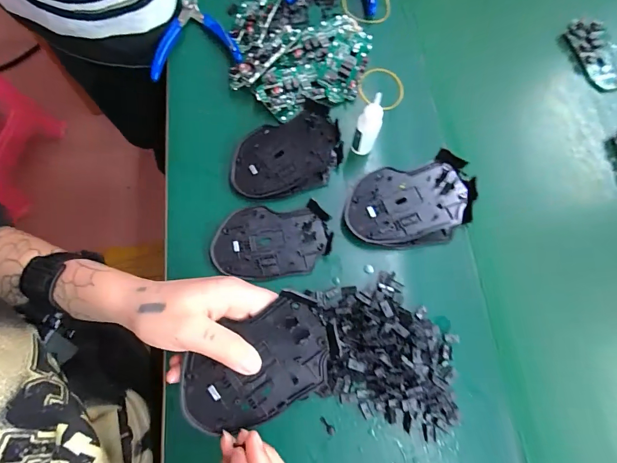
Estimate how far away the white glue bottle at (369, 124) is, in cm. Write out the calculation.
Edges: (377, 93), (361, 156)
Physical size ≈ 6.2 cm
Size in pixels = sqrt((377 - 361)^2 + (156 - 93)^2) = 65 px
Focal length ≈ 350 px
Distance = focal length * physical size / size in pixels = 350 * 6.2 / 65 = 33.4 cm
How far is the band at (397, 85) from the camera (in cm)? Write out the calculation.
Edges: (358, 89), (404, 89)
Physical size ≈ 5.2 cm
Size in pixels = 404 - 358 = 46 px
Distance = focal length * physical size / size in pixels = 350 * 5.2 / 46 = 39.6 cm
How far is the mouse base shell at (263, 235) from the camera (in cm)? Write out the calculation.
Edges: (209, 249), (333, 234)
Physical size ≈ 12.1 cm
Size in pixels = sqrt((333 - 209)^2 + (249 - 234)^2) = 125 px
Distance = focal length * physical size / size in pixels = 350 * 12.1 / 125 = 33.9 cm
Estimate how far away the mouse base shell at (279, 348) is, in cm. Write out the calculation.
Edges: (181, 403), (327, 330)
Physical size ≈ 11.3 cm
Size in pixels = sqrt((327 - 181)^2 + (403 - 330)^2) = 163 px
Distance = focal length * physical size / size in pixels = 350 * 11.3 / 163 = 24.3 cm
